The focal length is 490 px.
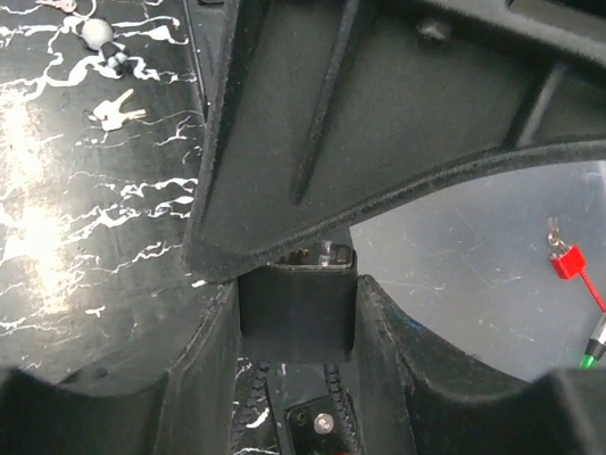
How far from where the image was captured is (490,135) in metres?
0.095

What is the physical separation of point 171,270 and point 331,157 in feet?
1.245

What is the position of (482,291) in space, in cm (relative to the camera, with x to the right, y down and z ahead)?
(20.4, 7.3, 55.8)

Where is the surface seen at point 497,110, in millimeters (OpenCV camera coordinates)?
(37, -22, 94)

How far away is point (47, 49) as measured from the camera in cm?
44.2

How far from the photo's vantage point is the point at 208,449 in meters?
0.093

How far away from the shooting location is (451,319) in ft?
1.781

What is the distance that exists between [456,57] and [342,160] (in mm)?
30

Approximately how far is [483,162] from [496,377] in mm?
40

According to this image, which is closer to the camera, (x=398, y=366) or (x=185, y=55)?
(x=398, y=366)

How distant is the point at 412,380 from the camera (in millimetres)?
71

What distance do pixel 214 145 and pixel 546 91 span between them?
0.223 ft

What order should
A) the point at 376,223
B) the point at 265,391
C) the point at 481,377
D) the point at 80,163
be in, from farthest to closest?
1. the point at 376,223
2. the point at 265,391
3. the point at 80,163
4. the point at 481,377

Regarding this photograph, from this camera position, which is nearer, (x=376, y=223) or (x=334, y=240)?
(x=334, y=240)

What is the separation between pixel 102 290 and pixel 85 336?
42mm

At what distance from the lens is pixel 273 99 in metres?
0.106

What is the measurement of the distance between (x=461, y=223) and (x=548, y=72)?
0.492 m

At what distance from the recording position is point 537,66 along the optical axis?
88mm

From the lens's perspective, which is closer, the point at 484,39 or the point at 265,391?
the point at 484,39

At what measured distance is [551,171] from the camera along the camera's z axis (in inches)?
23.82

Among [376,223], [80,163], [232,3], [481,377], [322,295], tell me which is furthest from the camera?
[376,223]

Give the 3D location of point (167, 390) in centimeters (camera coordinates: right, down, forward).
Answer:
(-1.8, 2.2, 6.6)

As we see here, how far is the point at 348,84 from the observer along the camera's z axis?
0.101m
